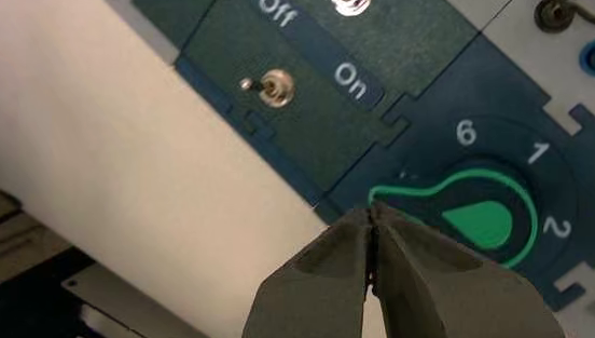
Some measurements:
Let me know the depth of pixel 418,116. [millimeters] Leave out the unit. 186
Is pixel 550,271 farther from the camera than pixel 80,302, or is it the other way around? pixel 80,302
How far is pixel 80,302 from pixel 570,177? [millimeters] Leave out the unit. 554
What depth does the camera see pixel 413,204 at? [millimeters] Leave out the unit. 176
